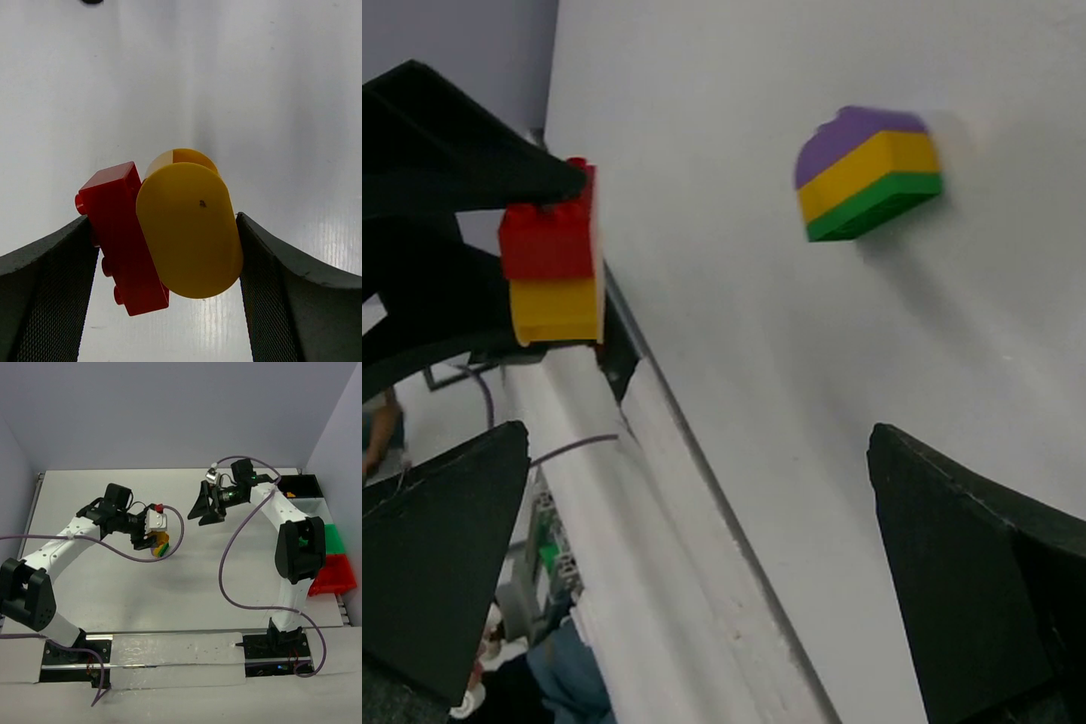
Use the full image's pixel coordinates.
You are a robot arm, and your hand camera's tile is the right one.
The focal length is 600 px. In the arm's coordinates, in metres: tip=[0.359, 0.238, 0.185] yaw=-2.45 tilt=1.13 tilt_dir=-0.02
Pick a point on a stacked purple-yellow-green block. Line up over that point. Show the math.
Stacked purple-yellow-green block: pixel (868, 173)
Going straight down, the gripper lands at: (1068, 351)
Error right in the picture: about -0.080 m
Error up in the picture: about 0.069 m
Picture right, in the arm's axes = (cos(yaw), sin(yaw)) = (cos(-2.45), sin(-2.45)) = (-0.770, -0.638)
Picture up, in the arm's axes = (-sin(yaw), cos(yaw)) = (0.638, -0.770)
Move = error right * picture right + error up * picture up = -0.080 * (-0.770, -0.638) + 0.069 * (0.638, -0.770) = (0.106, -0.002) m
Target = tip + move = (0.359, 0.238) + (0.106, -0.002) = (0.465, 0.236) m
Distance to move = sqrt(0.106^2 + (-0.002)^2) = 0.106 m
Lined up before moving (within 0.02 m)? 0.106 >= 0.02, so no
